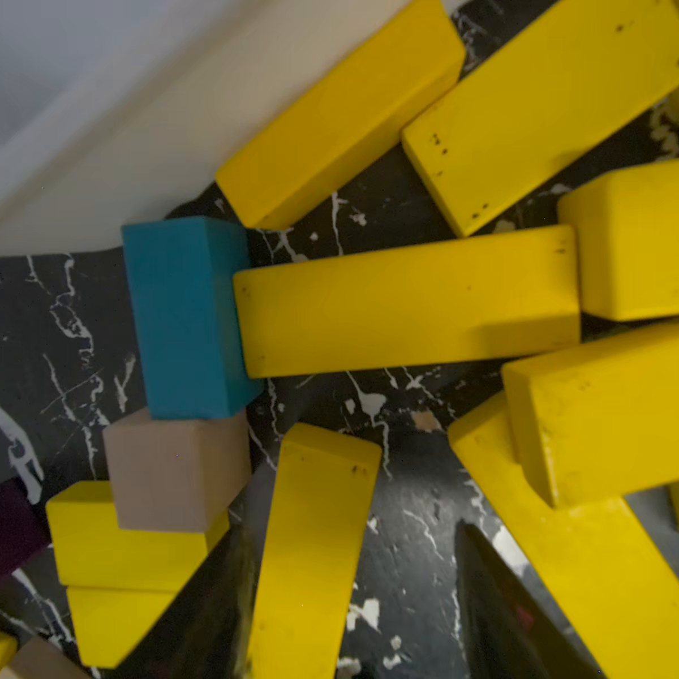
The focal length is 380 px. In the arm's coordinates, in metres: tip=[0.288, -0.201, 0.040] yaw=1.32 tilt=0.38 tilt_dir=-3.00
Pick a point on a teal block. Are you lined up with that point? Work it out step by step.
Teal block: pixel (188, 316)
Where the gripper would land: (359, 529)
Gap right in the picture ≈ -0.044 m
Gap up in the picture ≈ 0.054 m
Picture right, in the arm's axes = (cos(yaw), sin(yaw)) = (cos(1.32), sin(1.32)) = (0.248, 0.969)
Picture up, in the arm's axes = (-sin(yaw), cos(yaw)) = (-0.969, 0.248)
Move = gap right · picture right + gap up · picture up = -0.044 · (0.248, 0.969) + 0.054 · (-0.969, 0.248) = (-0.063, -0.029) m
Target = tip + move = (0.288, -0.201) + (-0.063, -0.029) = (0.225, -0.230) m
Distance to move = √((-0.063)² + (-0.029)²) = 0.069 m
Lined up (within 0.02 m)? 0.069 ≥ 0.02, so no
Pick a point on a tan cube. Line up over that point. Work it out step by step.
Tan cube: pixel (175, 471)
Where the gripper would land: (359, 529)
Gap right in the picture ≈ -0.049 m
Gap up in the picture ≈ 0.014 m
Picture right, in the arm's axes = (cos(yaw), sin(yaw)) = (cos(1.32), sin(1.32)) = (0.248, 0.969)
Picture up, in the arm's axes = (-sin(yaw), cos(yaw)) = (-0.969, 0.248)
Move = gap right · picture right + gap up · picture up = -0.049 · (0.248, 0.969) + 0.014 · (-0.969, 0.248) = (-0.026, -0.044) m
Target = tip + move = (0.288, -0.201) + (-0.026, -0.044) = (0.262, -0.245) m
Distance to move = √((-0.026)² + (-0.044)²) = 0.051 m
Already lined up (within 0.02 m)? 0.051 ≥ 0.02, so no
